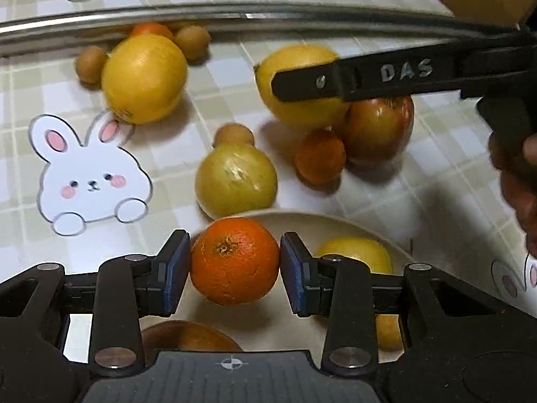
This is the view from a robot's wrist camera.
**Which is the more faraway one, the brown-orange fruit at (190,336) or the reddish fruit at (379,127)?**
the reddish fruit

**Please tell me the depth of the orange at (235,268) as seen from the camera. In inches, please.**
5.0in

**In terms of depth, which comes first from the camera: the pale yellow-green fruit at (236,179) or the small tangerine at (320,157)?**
the pale yellow-green fruit

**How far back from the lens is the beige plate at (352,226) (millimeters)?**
215mm

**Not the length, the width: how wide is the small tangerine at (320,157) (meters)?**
0.037m

